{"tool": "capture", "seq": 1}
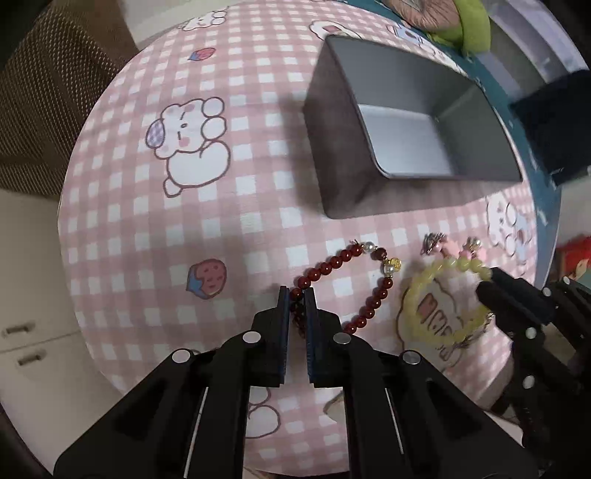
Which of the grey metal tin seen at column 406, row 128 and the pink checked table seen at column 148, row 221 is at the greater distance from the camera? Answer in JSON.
{"result": "grey metal tin"}

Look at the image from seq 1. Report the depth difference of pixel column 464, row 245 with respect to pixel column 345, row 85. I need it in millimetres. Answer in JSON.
{"result_mm": 76}

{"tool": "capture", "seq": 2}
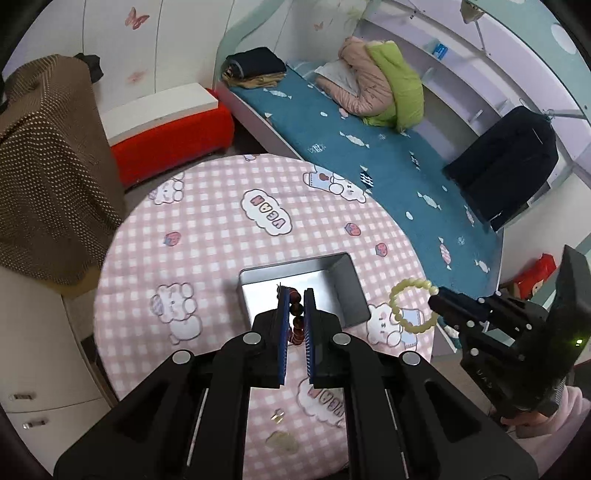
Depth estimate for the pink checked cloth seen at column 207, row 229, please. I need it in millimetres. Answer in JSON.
{"result_mm": 317}

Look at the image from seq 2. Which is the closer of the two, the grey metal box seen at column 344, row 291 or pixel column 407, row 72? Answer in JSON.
{"result": "grey metal box seen at column 344, row 291"}

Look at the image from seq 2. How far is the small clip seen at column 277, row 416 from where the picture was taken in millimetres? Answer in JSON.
{"result_mm": 222}

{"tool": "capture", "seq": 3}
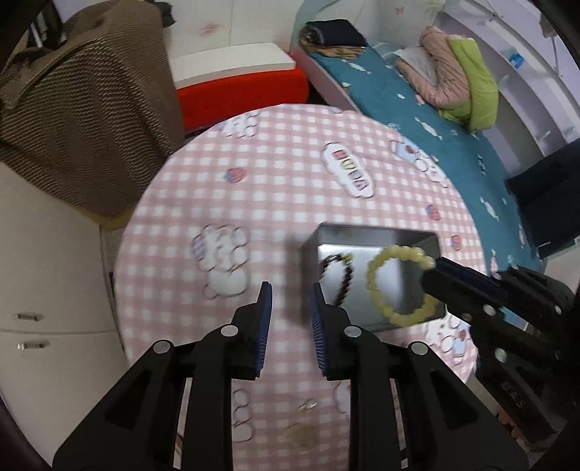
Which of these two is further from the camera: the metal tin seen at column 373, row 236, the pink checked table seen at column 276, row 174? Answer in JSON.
{"result": "pink checked table"}

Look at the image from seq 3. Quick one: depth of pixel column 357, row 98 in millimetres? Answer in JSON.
{"result_mm": 801}

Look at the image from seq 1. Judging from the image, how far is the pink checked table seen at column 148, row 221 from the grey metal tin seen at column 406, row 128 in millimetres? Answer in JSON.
{"result_mm": 208}

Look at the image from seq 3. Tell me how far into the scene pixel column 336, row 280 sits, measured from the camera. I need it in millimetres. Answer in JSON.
{"result_mm": 236}

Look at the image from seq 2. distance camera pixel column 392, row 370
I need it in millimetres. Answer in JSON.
{"result_mm": 65}

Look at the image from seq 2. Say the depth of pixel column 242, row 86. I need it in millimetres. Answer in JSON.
{"result_mm": 1008}

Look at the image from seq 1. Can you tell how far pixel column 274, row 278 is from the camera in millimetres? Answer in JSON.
{"result_mm": 129}

